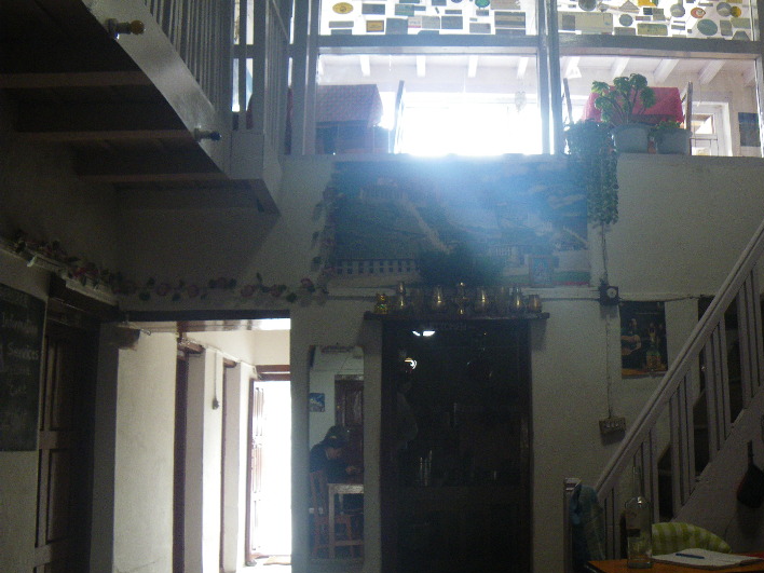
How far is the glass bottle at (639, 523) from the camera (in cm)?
217.3
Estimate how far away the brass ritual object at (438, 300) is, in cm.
415.1
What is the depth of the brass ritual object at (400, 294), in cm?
414.7
